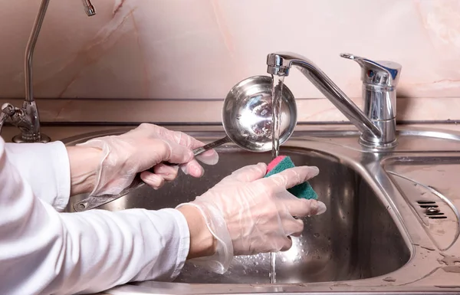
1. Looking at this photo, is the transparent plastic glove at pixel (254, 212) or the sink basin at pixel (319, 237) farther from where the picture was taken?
sink basin
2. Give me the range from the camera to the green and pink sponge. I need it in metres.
1.14
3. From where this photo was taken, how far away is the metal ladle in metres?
1.28
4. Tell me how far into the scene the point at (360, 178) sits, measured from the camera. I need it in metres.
1.26
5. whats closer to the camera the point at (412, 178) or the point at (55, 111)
point at (412, 178)
